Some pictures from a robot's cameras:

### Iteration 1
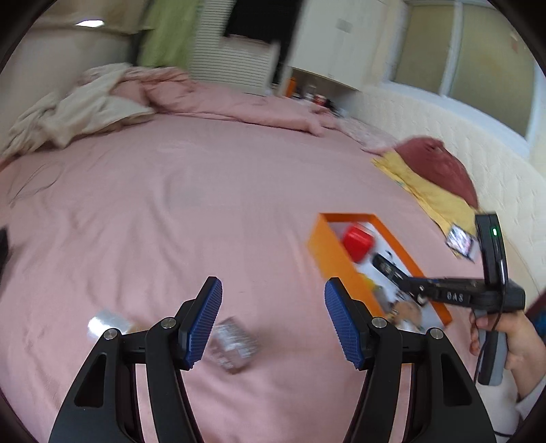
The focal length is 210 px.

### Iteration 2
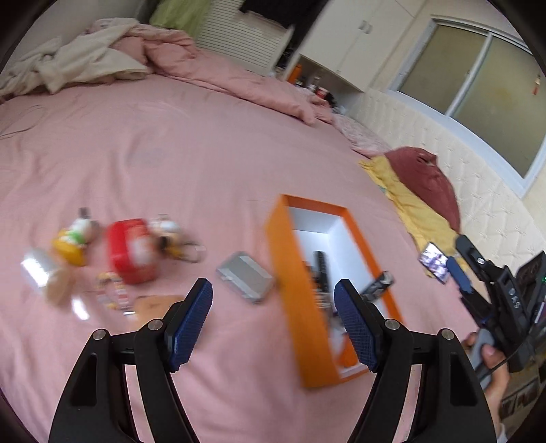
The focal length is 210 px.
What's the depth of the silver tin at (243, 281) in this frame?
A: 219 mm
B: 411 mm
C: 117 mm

A

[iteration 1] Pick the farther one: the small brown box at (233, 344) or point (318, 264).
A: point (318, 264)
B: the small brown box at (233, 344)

A

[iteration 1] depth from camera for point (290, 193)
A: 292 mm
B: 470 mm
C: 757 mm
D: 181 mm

B

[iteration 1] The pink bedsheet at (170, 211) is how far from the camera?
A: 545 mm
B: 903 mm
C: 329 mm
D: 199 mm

C

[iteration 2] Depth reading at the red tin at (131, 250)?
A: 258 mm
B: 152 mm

B

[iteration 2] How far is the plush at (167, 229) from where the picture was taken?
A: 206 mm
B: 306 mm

A

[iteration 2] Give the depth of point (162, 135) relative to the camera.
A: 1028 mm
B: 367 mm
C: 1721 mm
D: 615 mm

B

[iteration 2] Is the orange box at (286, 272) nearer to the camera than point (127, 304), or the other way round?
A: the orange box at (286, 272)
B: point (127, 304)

B

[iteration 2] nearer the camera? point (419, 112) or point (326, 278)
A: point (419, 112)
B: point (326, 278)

B

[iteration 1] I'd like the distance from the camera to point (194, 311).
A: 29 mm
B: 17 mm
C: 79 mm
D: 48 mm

C

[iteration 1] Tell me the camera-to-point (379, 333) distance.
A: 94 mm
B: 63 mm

B

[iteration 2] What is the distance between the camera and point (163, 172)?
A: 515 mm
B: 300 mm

B

